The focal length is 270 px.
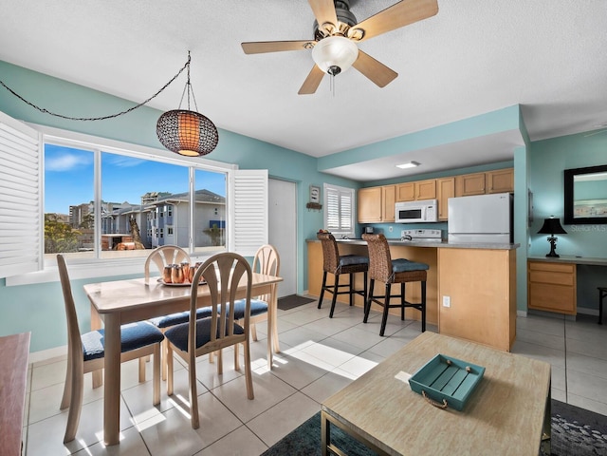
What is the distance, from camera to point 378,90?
268cm

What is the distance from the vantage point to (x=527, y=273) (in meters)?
3.61

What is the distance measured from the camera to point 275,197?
448 centimetres

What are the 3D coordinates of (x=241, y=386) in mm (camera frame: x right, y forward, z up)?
(-464, 1981, -1178)

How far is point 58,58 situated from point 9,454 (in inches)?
110

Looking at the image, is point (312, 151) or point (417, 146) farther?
point (312, 151)

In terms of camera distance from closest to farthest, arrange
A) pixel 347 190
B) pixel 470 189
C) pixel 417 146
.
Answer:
pixel 417 146
pixel 470 189
pixel 347 190

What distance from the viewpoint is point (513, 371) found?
132 centimetres

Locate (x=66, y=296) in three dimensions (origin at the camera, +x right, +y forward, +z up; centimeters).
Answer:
(-129, 145, -38)

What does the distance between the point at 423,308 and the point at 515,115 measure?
2354mm

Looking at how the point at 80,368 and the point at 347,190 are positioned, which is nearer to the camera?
the point at 80,368

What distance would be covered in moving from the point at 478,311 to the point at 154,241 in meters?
3.65

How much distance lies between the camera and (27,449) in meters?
1.38

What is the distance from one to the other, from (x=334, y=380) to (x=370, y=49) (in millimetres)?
2588

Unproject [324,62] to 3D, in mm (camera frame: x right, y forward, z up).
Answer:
(129, 1602, 998)

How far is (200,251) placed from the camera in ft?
11.8

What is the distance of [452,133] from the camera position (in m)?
3.44

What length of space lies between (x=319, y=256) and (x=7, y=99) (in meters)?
3.94

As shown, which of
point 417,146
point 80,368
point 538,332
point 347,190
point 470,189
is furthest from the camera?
point 347,190

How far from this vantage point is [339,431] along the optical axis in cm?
154

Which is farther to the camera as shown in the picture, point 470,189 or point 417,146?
point 470,189

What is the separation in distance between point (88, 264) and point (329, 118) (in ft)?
10.1

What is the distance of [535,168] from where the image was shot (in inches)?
163
